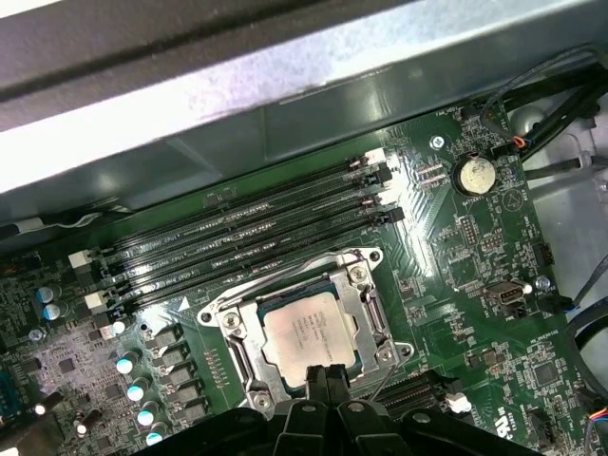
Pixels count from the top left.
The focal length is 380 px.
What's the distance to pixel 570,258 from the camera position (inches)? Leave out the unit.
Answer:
9.0
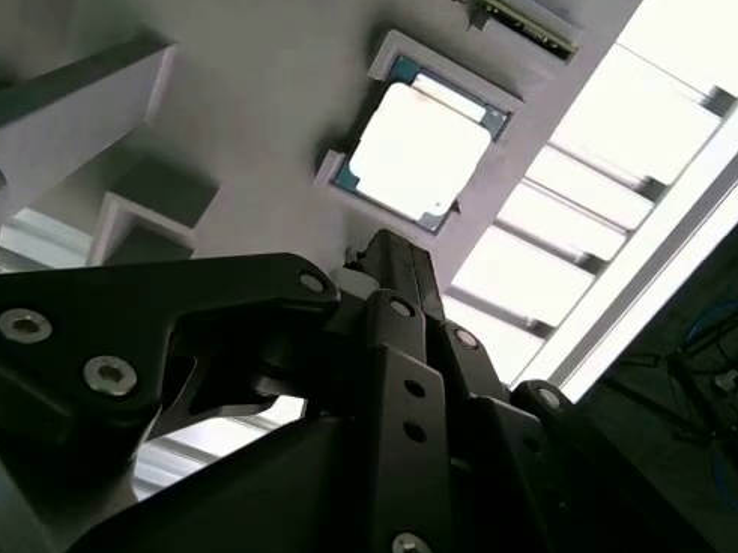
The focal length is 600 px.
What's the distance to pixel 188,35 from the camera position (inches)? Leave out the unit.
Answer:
8.6
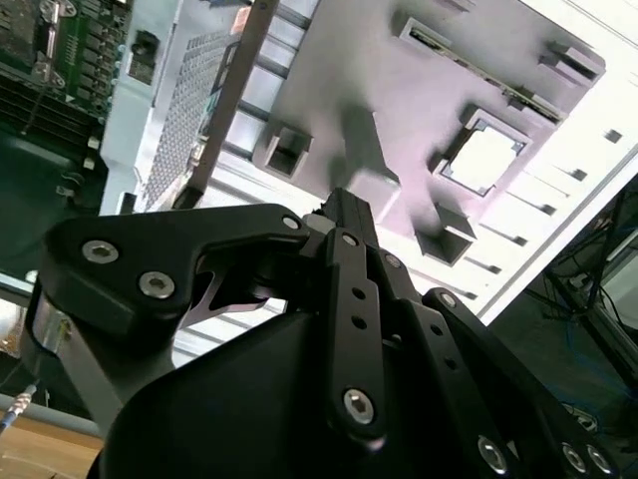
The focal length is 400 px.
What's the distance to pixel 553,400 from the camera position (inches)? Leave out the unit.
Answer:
3.7
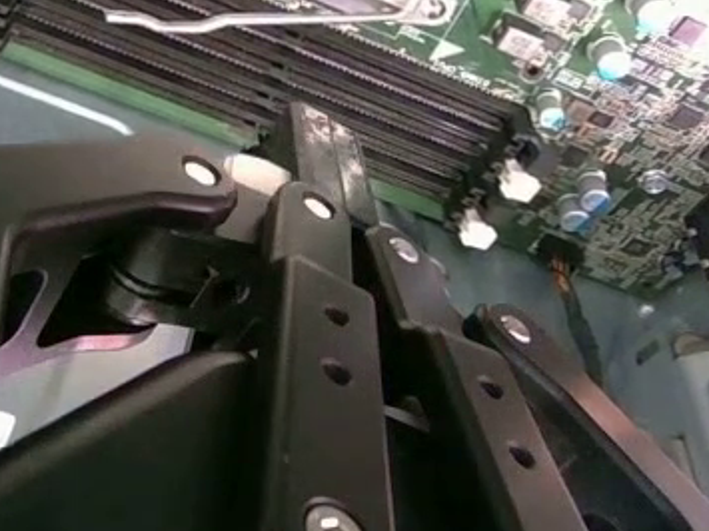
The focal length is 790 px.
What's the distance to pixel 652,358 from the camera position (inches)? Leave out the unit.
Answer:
8.8
